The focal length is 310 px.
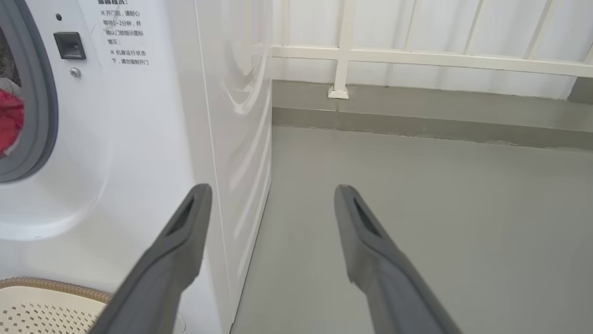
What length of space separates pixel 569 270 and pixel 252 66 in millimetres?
764

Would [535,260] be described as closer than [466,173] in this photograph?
Yes

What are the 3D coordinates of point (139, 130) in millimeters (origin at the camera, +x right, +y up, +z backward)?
(-135, 32, -253)

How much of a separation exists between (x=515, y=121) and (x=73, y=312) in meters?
1.310

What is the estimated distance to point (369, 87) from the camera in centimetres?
130.8

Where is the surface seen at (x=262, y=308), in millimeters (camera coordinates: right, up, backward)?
(-63, -260, -561)

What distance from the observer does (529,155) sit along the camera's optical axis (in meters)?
1.066

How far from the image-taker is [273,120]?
115.3 centimetres

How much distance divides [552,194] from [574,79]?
0.636 metres

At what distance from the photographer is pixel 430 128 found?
1.110 meters

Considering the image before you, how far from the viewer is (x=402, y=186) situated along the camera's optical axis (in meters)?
0.897

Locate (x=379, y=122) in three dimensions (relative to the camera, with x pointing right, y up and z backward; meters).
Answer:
(0.282, 0.154, -1.119)

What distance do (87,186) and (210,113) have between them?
16.4cm

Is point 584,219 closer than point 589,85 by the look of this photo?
Yes

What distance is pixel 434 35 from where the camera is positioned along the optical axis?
3.785 ft

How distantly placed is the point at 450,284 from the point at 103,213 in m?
0.631

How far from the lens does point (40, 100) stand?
0.263 meters

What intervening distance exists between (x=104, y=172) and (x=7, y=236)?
22.4 centimetres

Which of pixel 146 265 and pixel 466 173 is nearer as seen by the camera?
pixel 146 265

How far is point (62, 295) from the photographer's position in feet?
1.353

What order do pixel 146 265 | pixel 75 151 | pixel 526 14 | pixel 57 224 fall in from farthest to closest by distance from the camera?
pixel 526 14, pixel 57 224, pixel 75 151, pixel 146 265

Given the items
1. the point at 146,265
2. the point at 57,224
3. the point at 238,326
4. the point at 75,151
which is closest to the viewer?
the point at 146,265

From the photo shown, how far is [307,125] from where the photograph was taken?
1.152 m
